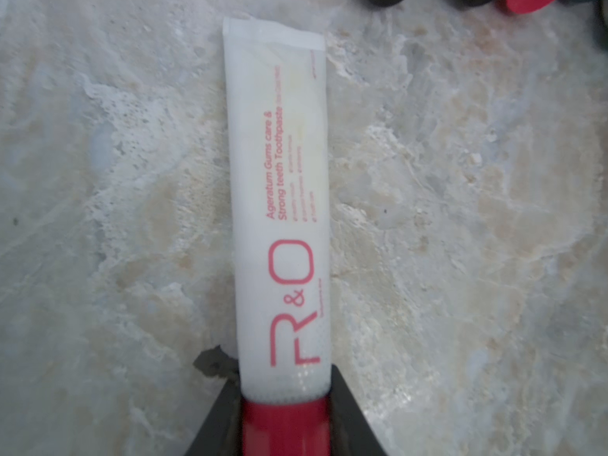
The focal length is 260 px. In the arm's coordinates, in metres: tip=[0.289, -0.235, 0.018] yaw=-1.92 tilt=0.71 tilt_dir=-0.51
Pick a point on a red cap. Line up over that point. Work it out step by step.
Red cap: at (282, 431)
Where the gripper would land: (287, 372)
Offset right in the image ≈ -0.005 m
Offset up in the image ≈ -0.008 m
Image right, in the arm's axes = (cos(yaw), sin(yaw)) = (cos(-1.92), sin(-1.92)) = (-0.342, -0.940)
Image up, in the arm's axes = (-sin(yaw), cos(yaw)) = (0.940, -0.342)
Move = offset right × image right + offset up × image up = -0.005 × (-0.342, -0.940) + (-0.008) × (0.940, -0.342) = (-0.006, 0.007) m
Goal = tip + move = (0.289, -0.235) + (-0.006, 0.007) = (0.283, -0.228) m
Distance to move = √((-0.006)² + 0.007²) = 0.009 m
Lined up before the move (within 0.02 m)? 0.009 < 0.02, so yes
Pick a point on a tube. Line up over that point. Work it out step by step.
Tube: at (274, 57)
Where the gripper would land: (287, 372)
Offset right in the image ≈ -0.006 m
Offset up in the image ≈ 0.115 m
Image right, in the arm's axes = (cos(yaw), sin(yaw)) = (cos(-1.92), sin(-1.92)) = (-0.342, -0.940)
Image up, in the arm's axes = (-sin(yaw), cos(yaw)) = (0.940, -0.342)
Move = offset right × image right + offset up × image up = -0.006 × (-0.342, -0.940) + 0.115 × (0.940, -0.342) = (0.110, -0.034) m
Goal = tip + move = (0.289, -0.235) + (0.110, -0.034) = (0.399, -0.269) m
Distance to move = √(0.110² + (-0.034)²) = 0.115 m
Lined up before the move (within 0.02 m)? 0.115 ≥ 0.02, so no
